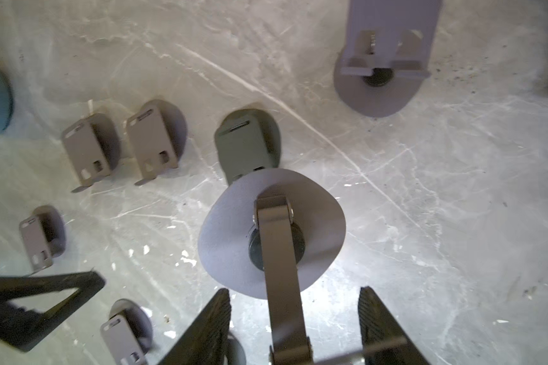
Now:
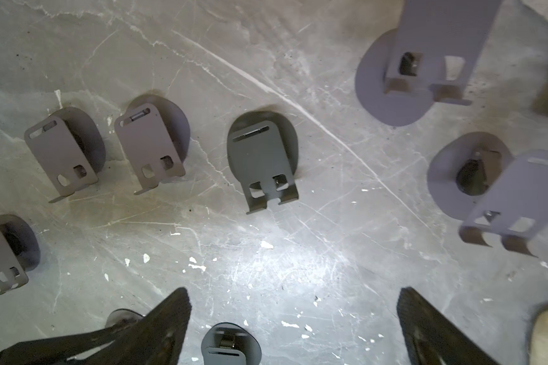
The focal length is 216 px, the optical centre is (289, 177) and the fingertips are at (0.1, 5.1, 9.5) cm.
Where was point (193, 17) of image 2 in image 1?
[192, 31]
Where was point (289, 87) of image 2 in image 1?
[272, 85]
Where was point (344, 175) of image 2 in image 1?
[326, 169]
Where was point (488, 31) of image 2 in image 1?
[442, 0]
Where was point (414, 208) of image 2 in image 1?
[402, 205]
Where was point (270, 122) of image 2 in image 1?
[251, 117]
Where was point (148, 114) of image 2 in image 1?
[151, 114]
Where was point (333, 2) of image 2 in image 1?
[311, 5]
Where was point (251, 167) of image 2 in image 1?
[234, 160]
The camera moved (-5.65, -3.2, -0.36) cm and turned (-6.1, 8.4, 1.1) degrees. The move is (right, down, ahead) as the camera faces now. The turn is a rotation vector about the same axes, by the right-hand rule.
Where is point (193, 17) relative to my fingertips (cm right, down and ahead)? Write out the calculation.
Match in image 1: (192, 31)
Lens distortion: small
Corrected for the turn = (192, 31) rotated by (6.1, -8.4, -1.1) degrees = (136, -18)
Disparity in x = 136 - 193 = -57 px
Pixels from centre = 136 - 289 = -153 px
Depth = (focal length * move right - pixels from centre * move ahead) / disparity = (216 * (-5.65) - (-153) * (-0.36)) / (-57) = (-1220.4 - 55.08) / (-57) = -1275.48 / (-57) = 22.4 cm
Right of the camera ~ -10.1 cm
Down from the camera ~ -15.6 cm
From the fingertips = (right, down, depth) - fingertips = (-10.1, -15.6, 22.4) - (0.1, 5.1, 9.5) = (-10.2, -20.7, 12.9) cm
Would the fingertips close on that exact spot? no
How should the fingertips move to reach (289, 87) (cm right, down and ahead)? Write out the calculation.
Match in image 1: (272, 85)
Lens distortion: small
Corrected for the turn = (272, 85) rotated by (6.1, -8.4, -1.1) degrees = (236, 54)
Disparity in x = 236 - 289 = -53 px
Pixels from centre = 236 - 289 = -53 px
Depth = (focal length * move right - pixels from centre * move ahead) / disparity = (216 * (-5.65) - (-53) * (-0.36)) / (-53) = (-1220.4 - 19.08) / (-53) = -1239.48 / (-53) = 23.4 cm
Right of the camera ~ -0.1 cm
Down from the camera ~ -9.2 cm
From the fingertips = (right, down, depth) - fingertips = (-0.1, -9.2, 23.4) - (0.1, 5.1, 9.5) = (-0.2, -14.3, 13.9) cm
Would the fingertips close on that exact spot? no
